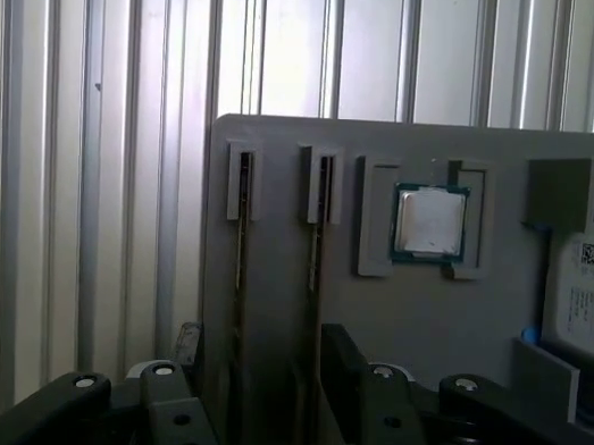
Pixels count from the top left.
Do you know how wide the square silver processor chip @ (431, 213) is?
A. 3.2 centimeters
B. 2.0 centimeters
A
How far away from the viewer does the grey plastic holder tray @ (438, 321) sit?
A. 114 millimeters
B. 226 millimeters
B
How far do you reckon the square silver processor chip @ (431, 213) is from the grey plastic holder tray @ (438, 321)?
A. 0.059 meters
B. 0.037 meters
A
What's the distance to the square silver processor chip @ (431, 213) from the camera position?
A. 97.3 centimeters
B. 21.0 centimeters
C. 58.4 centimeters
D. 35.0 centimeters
B
